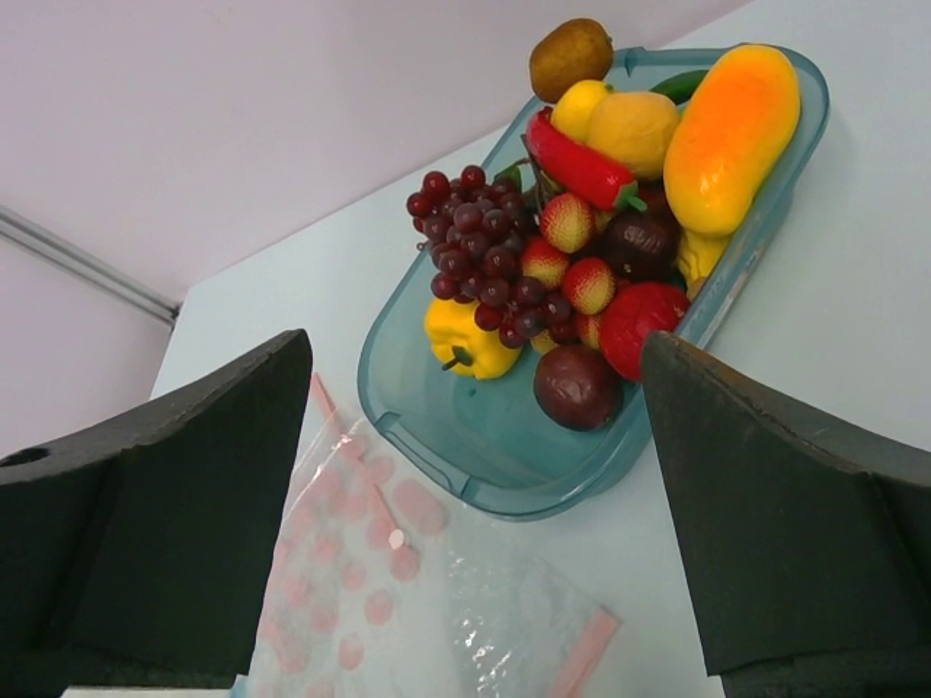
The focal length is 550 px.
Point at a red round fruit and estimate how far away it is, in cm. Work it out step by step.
Position in the image: (640, 319)
Edge pixels: (609, 362), (665, 284)
Size in the image = √((665 - 609)² + (362 - 284)²) = 96 px
Real size ≈ 6.3 cm
Depth = focal length × real size / size in the image = 550 × 6.3 / 96 = 36.1 cm
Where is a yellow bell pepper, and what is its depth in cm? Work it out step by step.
Position in the image: (463, 339)
Edge pixels: (431, 302), (499, 377)
Size in the image = √((499 - 431)² + (377 - 302)²) = 101 px
Real size ≈ 8.5 cm
Depth = focal length × real size / size in the image = 550 × 8.5 / 101 = 46.3 cm
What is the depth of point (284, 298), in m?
0.808
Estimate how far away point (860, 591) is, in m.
0.062
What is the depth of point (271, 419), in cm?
11.9
